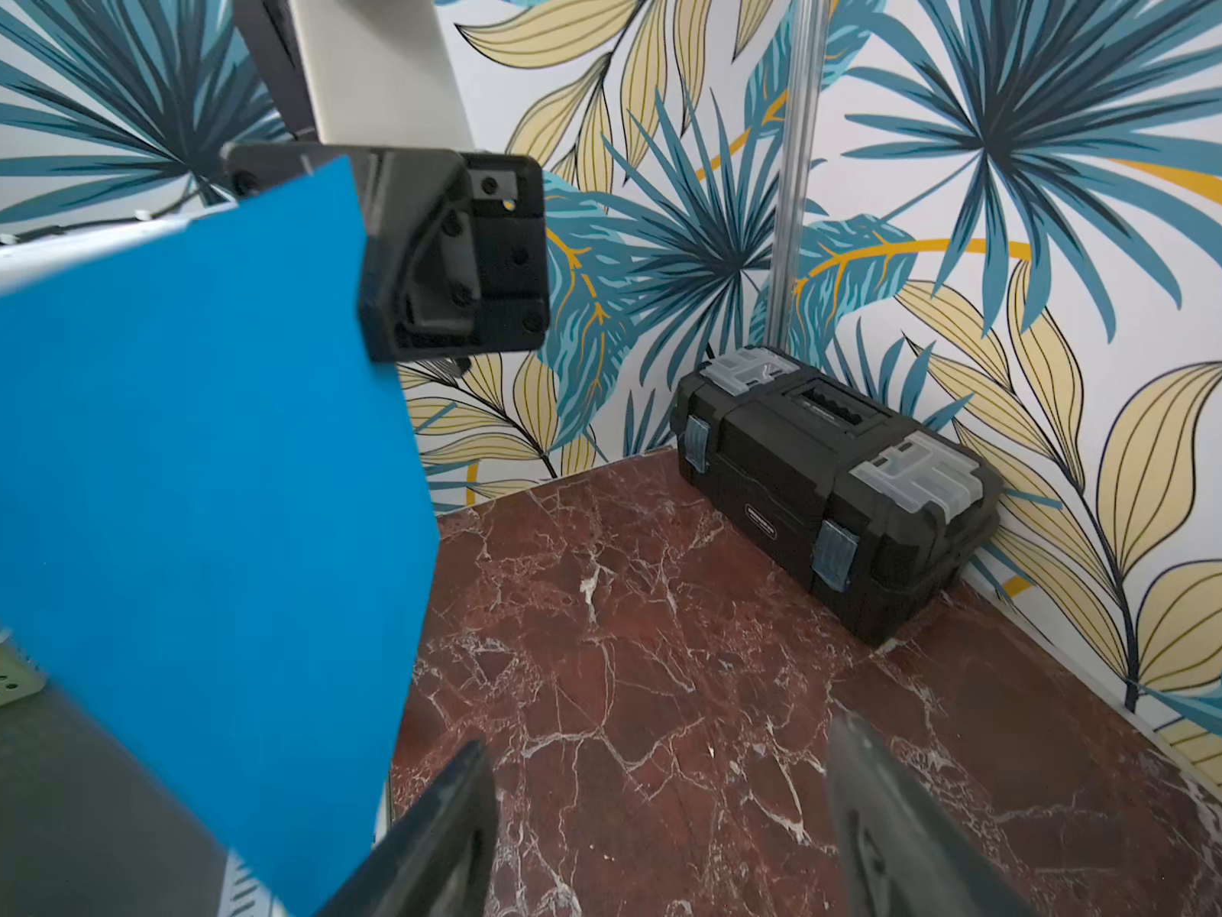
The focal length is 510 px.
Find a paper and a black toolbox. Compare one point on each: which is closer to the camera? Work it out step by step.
Paper: at (189, 529), depth: about 6.5 cm
Black toolbox: at (855, 494), depth: about 55.7 cm
Depths: 6.5 < 55.7
Answer: paper
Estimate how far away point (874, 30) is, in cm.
64.8
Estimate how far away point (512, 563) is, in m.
0.72
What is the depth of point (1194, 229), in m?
0.44
